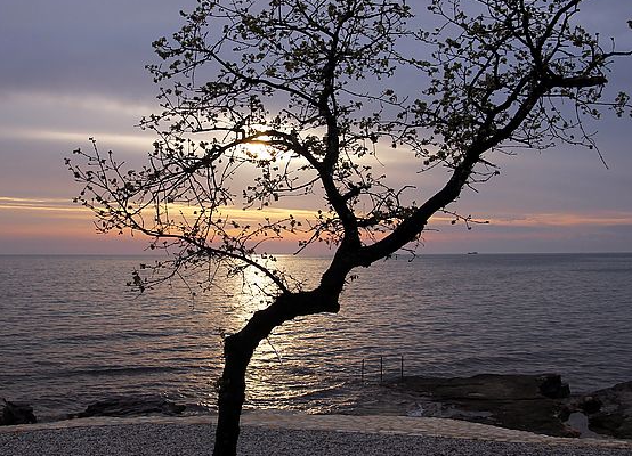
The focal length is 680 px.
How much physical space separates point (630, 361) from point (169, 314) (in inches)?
1896

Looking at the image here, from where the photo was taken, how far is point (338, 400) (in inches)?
1329

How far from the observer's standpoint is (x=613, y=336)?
205 feet

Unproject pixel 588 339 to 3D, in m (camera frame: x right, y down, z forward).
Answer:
(23.17, 9.53, 60.58)

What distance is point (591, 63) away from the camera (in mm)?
9907

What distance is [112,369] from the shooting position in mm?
41443

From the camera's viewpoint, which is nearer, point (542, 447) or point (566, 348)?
point (542, 447)

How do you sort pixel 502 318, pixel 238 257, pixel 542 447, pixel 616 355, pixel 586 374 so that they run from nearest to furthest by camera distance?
pixel 238 257
pixel 542 447
pixel 586 374
pixel 616 355
pixel 502 318

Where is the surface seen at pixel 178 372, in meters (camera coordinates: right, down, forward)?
(-8.38, 8.79, 40.95)

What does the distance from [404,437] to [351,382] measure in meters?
23.6

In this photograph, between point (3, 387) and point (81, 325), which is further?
point (81, 325)

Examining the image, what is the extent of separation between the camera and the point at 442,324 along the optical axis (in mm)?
71355

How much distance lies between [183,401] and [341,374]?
11.4 meters

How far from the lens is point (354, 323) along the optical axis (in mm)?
70481

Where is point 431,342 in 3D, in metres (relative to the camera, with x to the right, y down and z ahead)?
(9.40, 9.40, 56.89)

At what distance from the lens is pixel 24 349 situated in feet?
159

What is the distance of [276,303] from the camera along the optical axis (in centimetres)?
1028

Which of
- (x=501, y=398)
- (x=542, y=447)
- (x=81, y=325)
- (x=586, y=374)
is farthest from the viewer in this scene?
(x=81, y=325)

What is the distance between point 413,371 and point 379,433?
92.8 feet

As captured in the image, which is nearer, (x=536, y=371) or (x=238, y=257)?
(x=238, y=257)

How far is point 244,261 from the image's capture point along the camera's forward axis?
32.7ft

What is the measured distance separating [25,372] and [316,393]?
720 inches

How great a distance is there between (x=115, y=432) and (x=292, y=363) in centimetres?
2997
